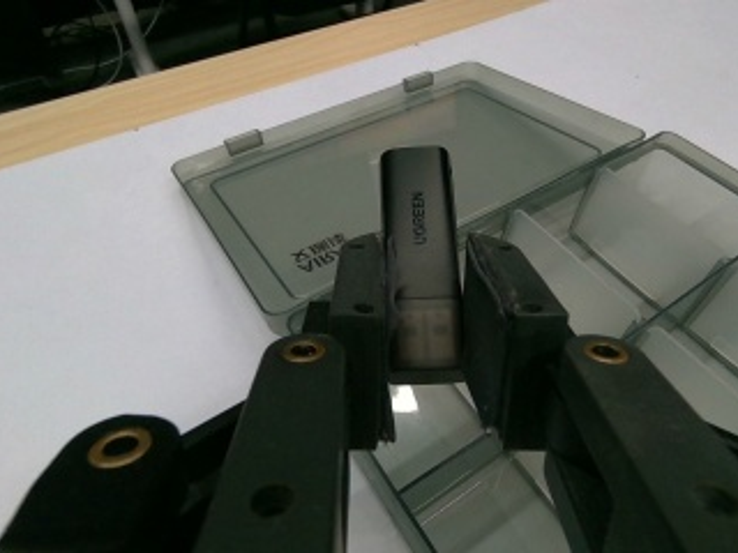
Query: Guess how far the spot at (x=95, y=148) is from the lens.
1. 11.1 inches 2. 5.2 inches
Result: 1.
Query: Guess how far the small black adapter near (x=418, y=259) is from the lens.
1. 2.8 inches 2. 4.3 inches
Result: 2.
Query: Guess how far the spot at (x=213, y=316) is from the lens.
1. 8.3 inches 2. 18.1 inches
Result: 1.
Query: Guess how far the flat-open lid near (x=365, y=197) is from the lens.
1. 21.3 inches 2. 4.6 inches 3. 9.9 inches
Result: 3.
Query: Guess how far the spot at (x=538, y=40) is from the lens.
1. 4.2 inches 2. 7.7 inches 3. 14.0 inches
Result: 3.
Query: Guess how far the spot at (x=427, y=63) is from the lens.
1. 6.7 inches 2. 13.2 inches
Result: 2.
